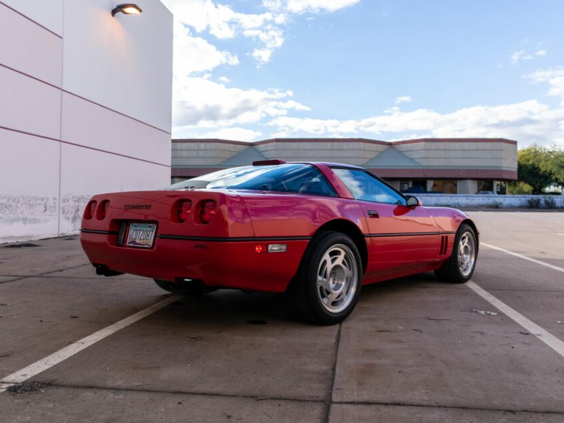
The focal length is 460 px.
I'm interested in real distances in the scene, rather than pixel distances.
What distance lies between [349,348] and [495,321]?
1498mm

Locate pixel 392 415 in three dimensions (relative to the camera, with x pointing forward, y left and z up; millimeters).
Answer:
(2148, -517, -957)

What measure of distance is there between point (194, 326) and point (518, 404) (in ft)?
7.45

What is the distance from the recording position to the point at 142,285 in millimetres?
5282

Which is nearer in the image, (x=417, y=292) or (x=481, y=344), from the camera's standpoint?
(x=481, y=344)

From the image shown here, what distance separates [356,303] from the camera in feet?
13.7

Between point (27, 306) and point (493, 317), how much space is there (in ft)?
13.5

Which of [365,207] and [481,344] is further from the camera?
[365,207]

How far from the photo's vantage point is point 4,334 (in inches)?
130

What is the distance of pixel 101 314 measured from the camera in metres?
3.92

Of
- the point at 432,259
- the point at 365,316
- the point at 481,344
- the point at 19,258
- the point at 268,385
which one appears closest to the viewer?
the point at 268,385

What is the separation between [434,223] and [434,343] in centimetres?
204

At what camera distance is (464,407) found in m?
2.25

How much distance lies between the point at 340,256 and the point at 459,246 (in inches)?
96.0

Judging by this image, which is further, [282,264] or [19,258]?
[19,258]

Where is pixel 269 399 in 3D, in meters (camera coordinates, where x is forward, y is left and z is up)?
(2.31, 0.06, -0.95)

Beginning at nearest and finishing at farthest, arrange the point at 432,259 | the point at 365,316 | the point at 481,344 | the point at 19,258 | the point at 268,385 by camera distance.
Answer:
1. the point at 268,385
2. the point at 481,344
3. the point at 365,316
4. the point at 432,259
5. the point at 19,258

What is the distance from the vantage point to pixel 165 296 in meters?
4.66

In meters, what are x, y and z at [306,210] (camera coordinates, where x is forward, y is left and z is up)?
(3.47, -0.19, 0.01)

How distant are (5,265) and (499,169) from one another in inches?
1875

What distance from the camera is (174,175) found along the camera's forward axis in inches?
1852

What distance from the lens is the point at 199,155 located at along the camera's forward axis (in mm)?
46498

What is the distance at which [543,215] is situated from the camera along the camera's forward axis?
2633 centimetres
